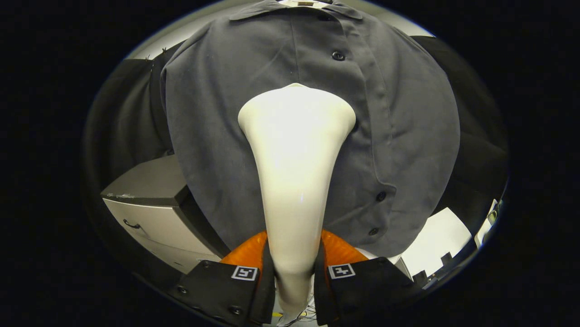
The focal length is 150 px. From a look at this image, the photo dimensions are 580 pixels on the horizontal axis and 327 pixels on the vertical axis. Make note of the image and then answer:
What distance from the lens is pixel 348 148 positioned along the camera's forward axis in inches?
5.58

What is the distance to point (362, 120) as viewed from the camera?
0.438 feet

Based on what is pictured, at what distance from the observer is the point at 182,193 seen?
0.147 m

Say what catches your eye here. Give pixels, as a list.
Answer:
- hanging grey shirt [217, 136]
- cabinet [149, 204]
- steamer [295, 172]
